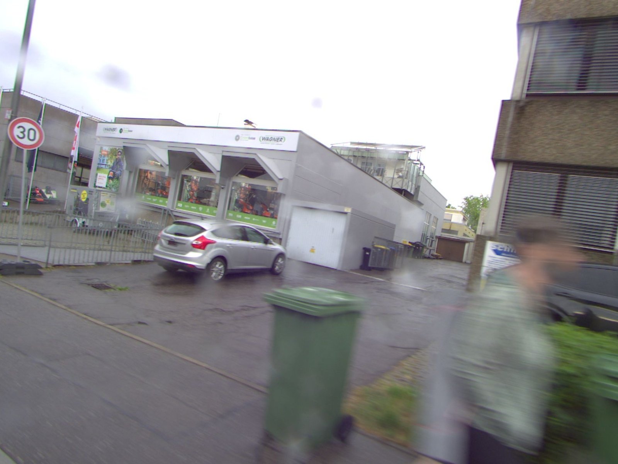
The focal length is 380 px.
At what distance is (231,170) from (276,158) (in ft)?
7.90

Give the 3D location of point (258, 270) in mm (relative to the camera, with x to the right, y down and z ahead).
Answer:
(-1423, 1064, 10774)

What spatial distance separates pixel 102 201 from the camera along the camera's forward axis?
1988 centimetres

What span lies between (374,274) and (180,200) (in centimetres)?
1473

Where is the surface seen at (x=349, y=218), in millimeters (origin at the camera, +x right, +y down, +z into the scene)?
(1577, -500, 14944)

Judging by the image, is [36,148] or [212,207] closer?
[36,148]

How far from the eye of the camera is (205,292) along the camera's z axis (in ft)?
27.7

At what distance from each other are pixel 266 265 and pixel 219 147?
959cm

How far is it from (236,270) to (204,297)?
209 centimetres

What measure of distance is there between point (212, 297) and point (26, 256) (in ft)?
24.3

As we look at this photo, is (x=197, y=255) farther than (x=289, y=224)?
No

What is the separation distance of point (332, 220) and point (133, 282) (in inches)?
336

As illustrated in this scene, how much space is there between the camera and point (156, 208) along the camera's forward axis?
2056cm

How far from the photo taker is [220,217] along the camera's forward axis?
18.4 m

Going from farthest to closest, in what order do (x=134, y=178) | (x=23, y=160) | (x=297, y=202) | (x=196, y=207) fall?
(x=23, y=160) > (x=134, y=178) > (x=196, y=207) > (x=297, y=202)

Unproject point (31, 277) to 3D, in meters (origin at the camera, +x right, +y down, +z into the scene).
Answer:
(-5.56, 0.87, 7.65)

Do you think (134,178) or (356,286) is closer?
(356,286)

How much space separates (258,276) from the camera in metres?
11.1

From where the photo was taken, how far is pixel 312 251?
51.7ft

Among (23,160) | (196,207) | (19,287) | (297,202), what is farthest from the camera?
(23,160)

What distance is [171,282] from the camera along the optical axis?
915 centimetres

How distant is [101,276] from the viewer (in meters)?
8.68

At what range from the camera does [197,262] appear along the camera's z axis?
29.1 feet
